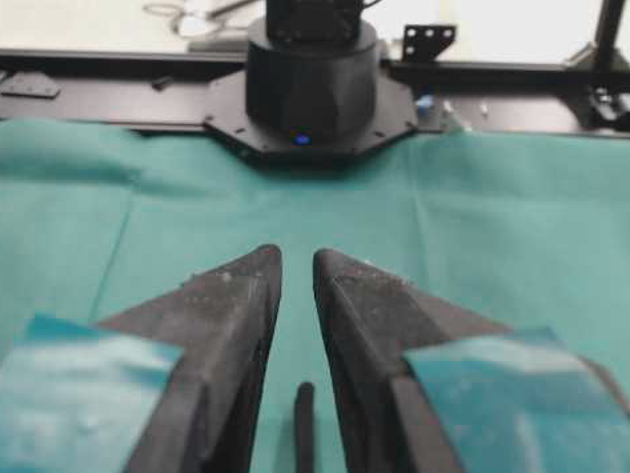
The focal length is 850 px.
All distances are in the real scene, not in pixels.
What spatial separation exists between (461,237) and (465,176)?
9.6 cm

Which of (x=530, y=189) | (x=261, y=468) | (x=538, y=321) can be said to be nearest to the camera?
(x=261, y=468)

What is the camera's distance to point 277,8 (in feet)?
2.408

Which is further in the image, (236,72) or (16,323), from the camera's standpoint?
(236,72)

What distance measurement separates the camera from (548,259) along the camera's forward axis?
2.293 feet

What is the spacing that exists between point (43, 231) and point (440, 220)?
1.105 feet

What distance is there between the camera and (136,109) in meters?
0.852

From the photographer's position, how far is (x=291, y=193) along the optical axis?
76.3cm

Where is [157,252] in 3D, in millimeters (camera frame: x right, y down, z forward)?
(-127, 13, 683)

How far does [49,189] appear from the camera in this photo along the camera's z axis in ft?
2.420

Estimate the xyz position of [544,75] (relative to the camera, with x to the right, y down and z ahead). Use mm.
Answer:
(261, -184, 978)

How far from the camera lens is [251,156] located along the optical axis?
786 millimetres

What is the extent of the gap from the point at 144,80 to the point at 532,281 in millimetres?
477

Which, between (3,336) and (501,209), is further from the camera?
(501,209)

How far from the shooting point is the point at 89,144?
766 millimetres

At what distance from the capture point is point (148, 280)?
65.4 centimetres

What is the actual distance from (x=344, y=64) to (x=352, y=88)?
1.10 inches

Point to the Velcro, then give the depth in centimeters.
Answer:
[303, 447], 50.2 centimeters
